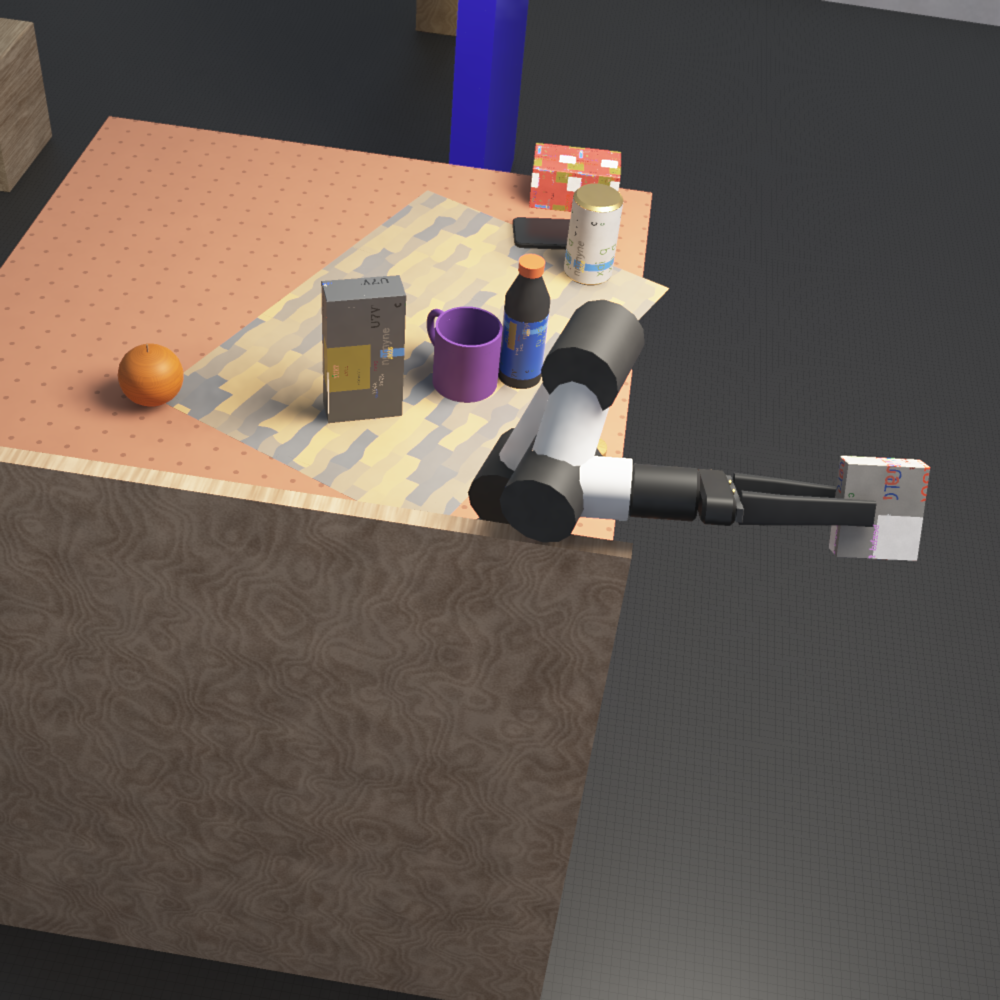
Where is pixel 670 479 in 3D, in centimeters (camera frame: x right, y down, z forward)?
(15.3, -1.8, 123.3)

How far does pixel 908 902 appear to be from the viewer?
2.076 metres

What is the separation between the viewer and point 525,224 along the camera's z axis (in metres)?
1.938

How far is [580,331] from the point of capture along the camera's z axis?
4.012 feet

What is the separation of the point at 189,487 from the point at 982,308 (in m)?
2.443

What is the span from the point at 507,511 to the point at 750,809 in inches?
43.87

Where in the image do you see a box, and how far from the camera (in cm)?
(363, 347), 154.9 cm

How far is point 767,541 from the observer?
2.611 m

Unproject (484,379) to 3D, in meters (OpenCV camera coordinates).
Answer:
(-0.019, -0.144, 1.645)

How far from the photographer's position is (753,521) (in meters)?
1.213

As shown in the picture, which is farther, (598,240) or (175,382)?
(598,240)

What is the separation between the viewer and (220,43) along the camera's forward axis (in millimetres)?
3883

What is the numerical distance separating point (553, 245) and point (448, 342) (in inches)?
14.56

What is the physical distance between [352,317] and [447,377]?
6.71 inches

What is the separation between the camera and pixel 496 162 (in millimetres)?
3055

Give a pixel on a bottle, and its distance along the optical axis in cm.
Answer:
(524,325), 162.1 cm

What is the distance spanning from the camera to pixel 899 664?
2415 millimetres

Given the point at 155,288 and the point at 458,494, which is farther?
the point at 155,288

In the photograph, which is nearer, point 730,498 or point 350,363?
point 730,498
